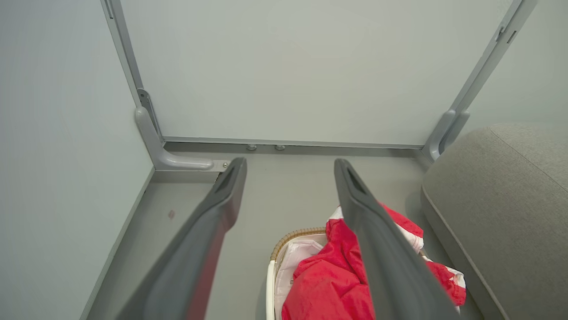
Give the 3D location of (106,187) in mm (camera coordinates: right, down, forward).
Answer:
(-337, 66, 395)

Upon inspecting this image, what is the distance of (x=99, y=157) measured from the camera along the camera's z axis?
1.229 feet

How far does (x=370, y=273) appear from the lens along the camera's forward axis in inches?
2.65

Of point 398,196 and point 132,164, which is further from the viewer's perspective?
point 398,196

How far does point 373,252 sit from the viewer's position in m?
0.065

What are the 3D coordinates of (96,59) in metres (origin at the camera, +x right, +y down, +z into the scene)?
(-0.323, -0.159, 0.354)

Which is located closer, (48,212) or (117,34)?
(48,212)

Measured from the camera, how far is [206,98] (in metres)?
0.622

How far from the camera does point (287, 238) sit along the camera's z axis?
1.314 ft

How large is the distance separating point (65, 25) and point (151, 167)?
1.210ft

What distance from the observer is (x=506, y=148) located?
0.417m

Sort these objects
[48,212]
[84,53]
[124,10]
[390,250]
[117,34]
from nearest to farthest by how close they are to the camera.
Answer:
[390,250] → [48,212] → [84,53] → [117,34] → [124,10]

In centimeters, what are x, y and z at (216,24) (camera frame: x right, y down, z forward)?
(-16.3, -30.4, 50.5)

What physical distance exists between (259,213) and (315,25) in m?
0.516

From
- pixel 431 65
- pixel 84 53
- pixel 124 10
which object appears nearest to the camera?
pixel 84 53

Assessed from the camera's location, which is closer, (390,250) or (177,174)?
(390,250)

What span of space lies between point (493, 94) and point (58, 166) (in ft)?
3.754

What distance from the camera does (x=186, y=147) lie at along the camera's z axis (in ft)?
2.561

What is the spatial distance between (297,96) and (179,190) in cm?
45.2

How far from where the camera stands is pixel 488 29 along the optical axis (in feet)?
1.883

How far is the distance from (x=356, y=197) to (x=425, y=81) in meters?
0.746

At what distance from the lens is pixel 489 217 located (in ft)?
1.347

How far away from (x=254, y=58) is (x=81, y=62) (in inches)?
14.12
